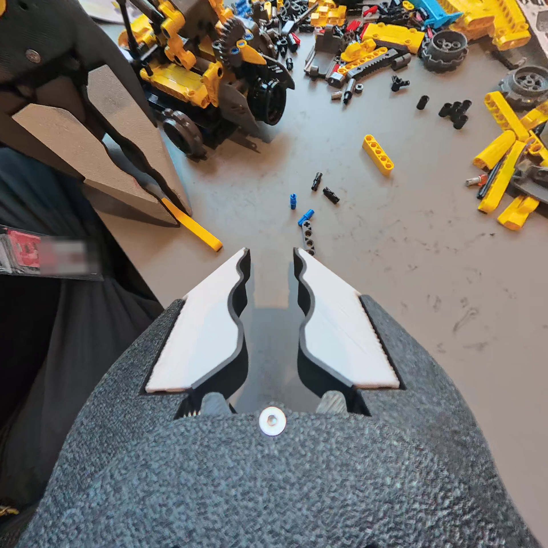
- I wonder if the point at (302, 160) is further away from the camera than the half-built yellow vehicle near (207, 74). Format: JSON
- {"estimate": true}
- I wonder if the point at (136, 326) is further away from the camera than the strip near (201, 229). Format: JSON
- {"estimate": true}
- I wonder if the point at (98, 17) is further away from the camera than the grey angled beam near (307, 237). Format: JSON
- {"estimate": true}
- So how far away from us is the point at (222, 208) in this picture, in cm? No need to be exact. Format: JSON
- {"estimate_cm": 20}
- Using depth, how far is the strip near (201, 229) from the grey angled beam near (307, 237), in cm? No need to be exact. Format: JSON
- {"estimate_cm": 8}
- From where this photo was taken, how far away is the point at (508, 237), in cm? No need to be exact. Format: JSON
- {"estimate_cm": 17}
